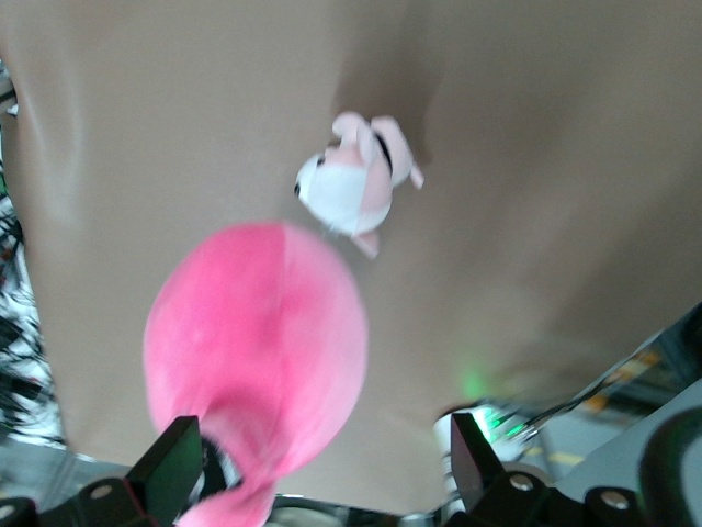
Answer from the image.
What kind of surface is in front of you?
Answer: A plain, smooth beige surface
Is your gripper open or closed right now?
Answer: It is partly open, with the fingers apart and a pink plush object at the left one.
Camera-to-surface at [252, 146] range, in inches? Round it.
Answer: 24 in
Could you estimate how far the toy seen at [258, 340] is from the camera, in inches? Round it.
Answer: 9 in
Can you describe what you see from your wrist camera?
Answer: A large bright pink plush object is at my gripper, with a small pink and white plush toy beyond it on a plain beige surface, and some equipment and a green light around the edges.
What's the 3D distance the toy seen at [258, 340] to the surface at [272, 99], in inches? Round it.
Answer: 17 in
